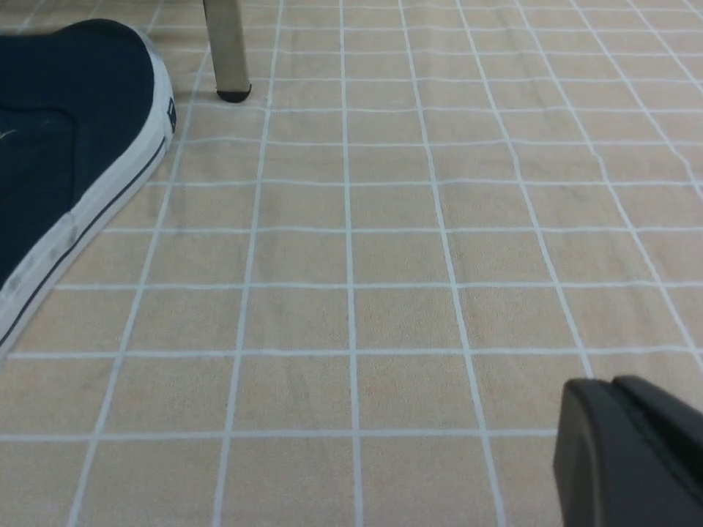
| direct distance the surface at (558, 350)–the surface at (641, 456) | 19.9 cm |
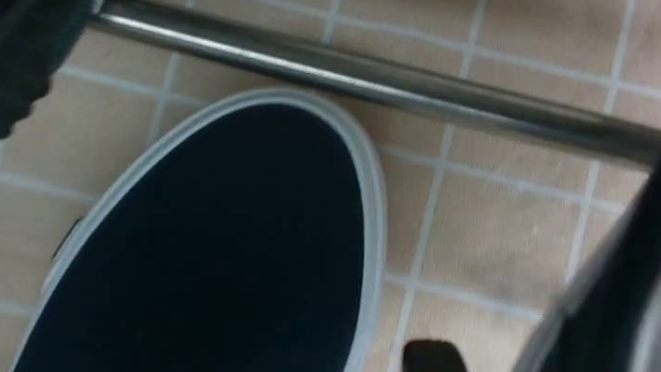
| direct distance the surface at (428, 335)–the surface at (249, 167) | 8.1 cm |
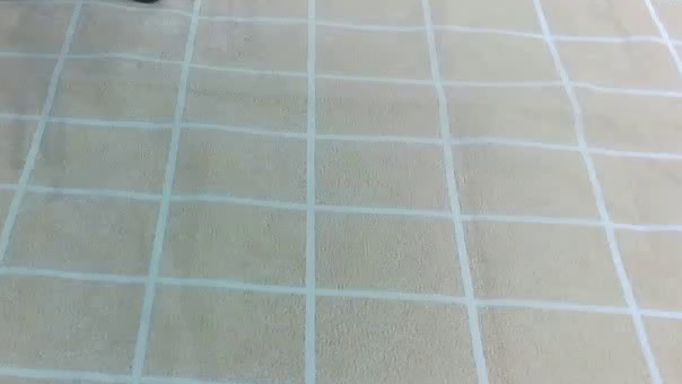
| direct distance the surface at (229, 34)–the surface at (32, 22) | 8.0 cm |
